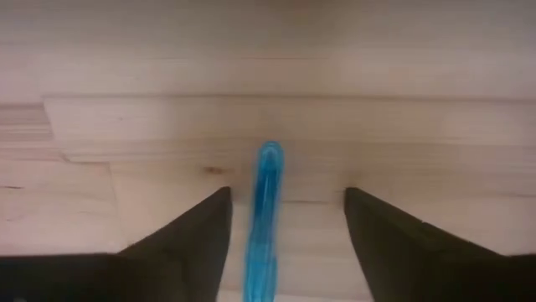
- How far should the fingers shift up or down, in the wrist frame, to be in line with the blue marker near (266, 210)?
- Down by 0.1 inches.
- I'd like the distance from the camera to the blue marker near (266, 210).
- Roughly 4.2 inches.
- Relative to the gripper, how far over to the left or right is the blue marker near (266, 210)?
- Left by 0.4 inches.
